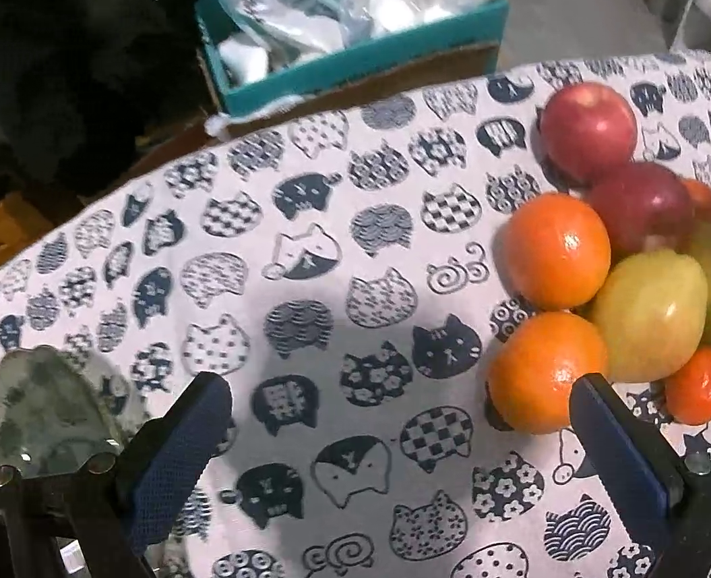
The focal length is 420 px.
How far into the scene is the surface at (391, 425), counting from the camera? (in cm)

Approximately 21.6 cm

Estimate how far from the lens the surface at (215, 556) is. (in cm)

Approximately 17.7 cm

depth of the surface at (612, 449)
(in cm)

Approximately 7.8 cm

Please identify which of the surface at (495, 533) and the surface at (105, 295) is nearest the camera.

The surface at (495, 533)

From this vantage point, how far off is the surface at (209, 504)? (in cm)

Approximately 19.0 cm

